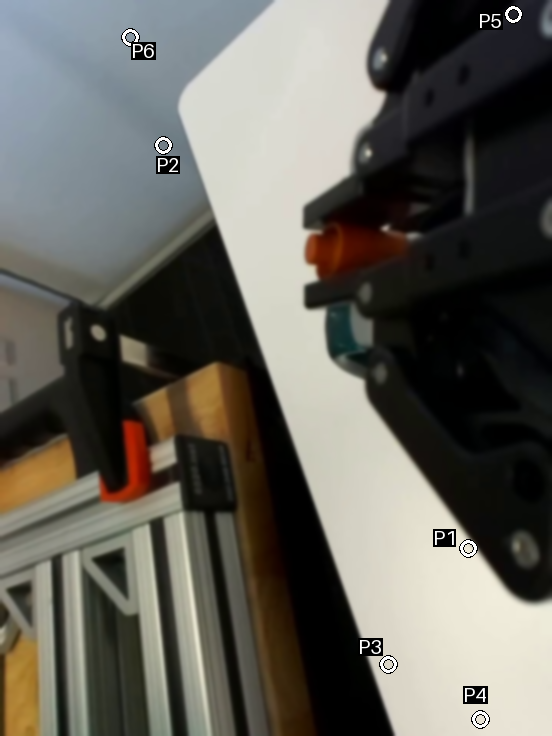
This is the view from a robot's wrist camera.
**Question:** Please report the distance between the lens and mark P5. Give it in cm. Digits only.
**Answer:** 7.5

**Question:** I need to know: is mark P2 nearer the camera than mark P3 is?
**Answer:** Nope

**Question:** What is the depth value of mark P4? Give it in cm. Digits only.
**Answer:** 23.0

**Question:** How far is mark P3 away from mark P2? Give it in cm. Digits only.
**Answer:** 119.8

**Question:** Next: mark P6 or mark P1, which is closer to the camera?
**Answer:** mark P1

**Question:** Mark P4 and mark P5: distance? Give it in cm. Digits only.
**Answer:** 25.0

